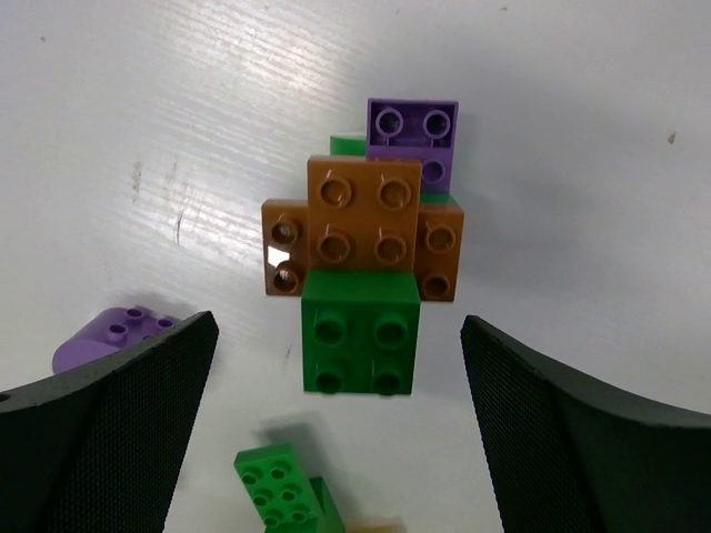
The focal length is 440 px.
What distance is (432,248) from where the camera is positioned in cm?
13.4

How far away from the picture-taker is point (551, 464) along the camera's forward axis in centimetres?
8.2

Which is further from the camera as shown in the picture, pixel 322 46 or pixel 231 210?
pixel 231 210

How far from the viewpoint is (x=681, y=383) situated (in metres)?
0.23

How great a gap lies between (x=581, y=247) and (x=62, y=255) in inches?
10.04

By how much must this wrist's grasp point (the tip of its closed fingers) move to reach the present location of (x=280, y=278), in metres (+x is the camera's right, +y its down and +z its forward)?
(-0.019, -0.015, -0.003)

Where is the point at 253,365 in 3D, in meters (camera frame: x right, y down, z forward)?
(-0.055, 0.053, 0.237)

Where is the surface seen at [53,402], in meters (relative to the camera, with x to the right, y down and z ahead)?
(-0.054, 0.024, 0.078)

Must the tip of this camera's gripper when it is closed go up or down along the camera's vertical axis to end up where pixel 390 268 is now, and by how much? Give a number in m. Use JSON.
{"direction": "up", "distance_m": 0.018}

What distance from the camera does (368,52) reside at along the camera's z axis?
17.7 cm

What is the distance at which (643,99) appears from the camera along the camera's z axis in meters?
0.18

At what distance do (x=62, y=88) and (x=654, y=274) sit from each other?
28.5 centimetres

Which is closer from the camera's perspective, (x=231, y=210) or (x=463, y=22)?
(x=463, y=22)

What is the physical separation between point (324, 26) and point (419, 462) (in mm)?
234

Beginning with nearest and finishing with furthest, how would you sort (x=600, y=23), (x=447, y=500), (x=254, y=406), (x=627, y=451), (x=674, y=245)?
(x=627, y=451) → (x=600, y=23) → (x=674, y=245) → (x=254, y=406) → (x=447, y=500)

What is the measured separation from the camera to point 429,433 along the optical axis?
24.9cm

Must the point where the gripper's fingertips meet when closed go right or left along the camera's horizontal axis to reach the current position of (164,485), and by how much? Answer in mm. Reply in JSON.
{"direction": "left", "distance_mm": 44}

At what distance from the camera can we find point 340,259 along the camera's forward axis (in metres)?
0.13

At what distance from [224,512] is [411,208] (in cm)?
25.8

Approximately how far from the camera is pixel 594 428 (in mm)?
67

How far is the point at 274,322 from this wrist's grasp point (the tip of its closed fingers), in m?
0.09

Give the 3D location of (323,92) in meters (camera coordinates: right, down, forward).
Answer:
(-0.013, -0.075, 0.184)

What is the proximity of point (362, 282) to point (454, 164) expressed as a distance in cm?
9.6

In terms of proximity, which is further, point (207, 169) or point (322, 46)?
point (207, 169)

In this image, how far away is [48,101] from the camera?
0.19m

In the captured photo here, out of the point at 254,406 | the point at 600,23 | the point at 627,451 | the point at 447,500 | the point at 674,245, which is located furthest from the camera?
the point at 447,500
